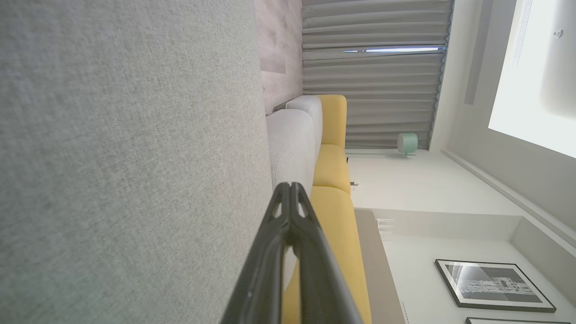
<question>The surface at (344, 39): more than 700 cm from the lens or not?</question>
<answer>no</answer>
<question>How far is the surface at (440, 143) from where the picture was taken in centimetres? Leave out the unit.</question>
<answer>339</answer>
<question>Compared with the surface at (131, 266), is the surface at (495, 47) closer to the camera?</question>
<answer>no</answer>
